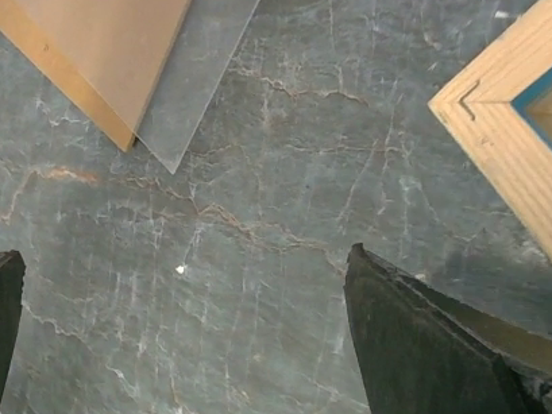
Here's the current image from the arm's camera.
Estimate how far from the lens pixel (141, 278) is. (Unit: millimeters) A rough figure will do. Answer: Somewhere near 260 mm.
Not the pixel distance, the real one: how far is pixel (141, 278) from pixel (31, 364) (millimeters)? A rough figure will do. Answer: Close to 117 mm.
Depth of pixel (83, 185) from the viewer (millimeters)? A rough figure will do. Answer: The depth is 300 mm.
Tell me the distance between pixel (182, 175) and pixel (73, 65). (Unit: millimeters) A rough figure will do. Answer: roughly 109 mm
